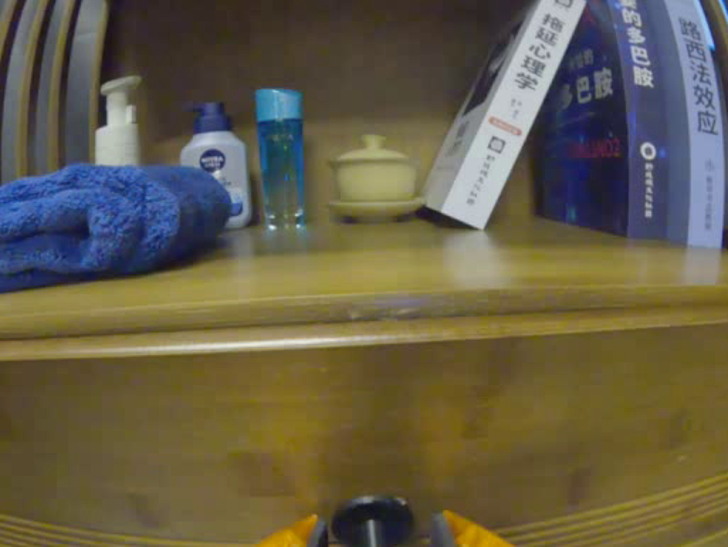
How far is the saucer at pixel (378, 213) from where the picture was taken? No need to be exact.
It's about 38 centimetres away.
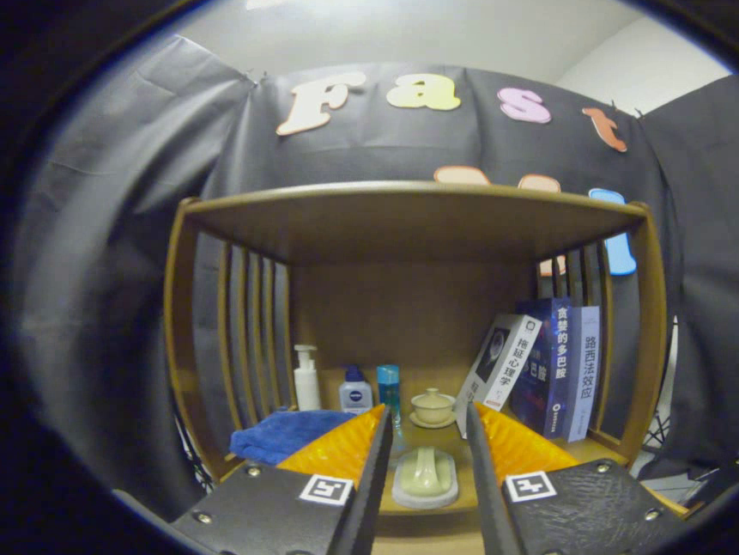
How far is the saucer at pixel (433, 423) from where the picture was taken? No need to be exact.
It's about 42 centimetres away.
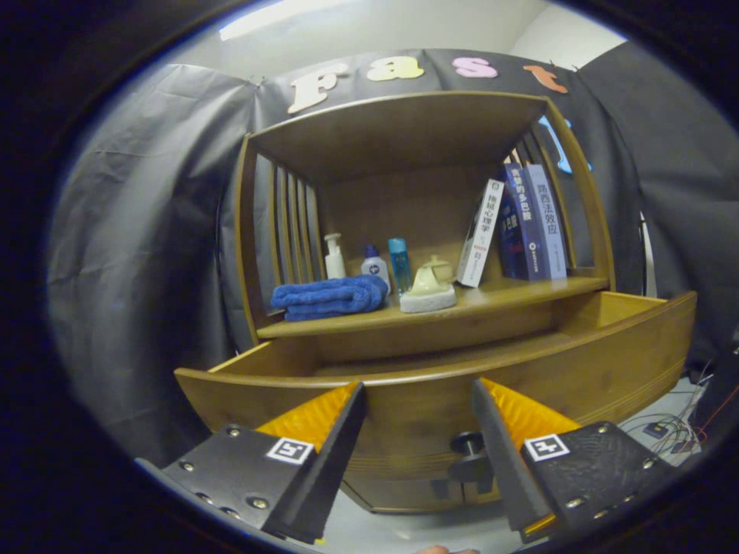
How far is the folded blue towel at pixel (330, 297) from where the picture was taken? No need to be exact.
It's about 37 centimetres away.
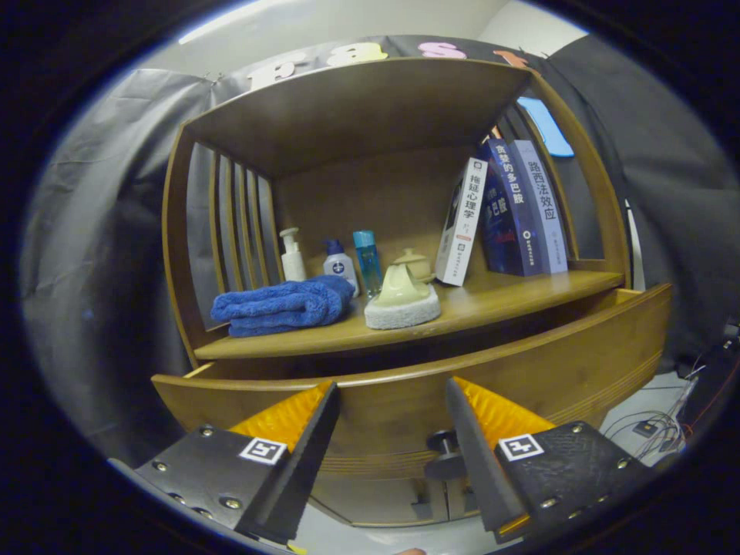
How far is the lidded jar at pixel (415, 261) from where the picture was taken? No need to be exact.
It's about 45 centimetres away.
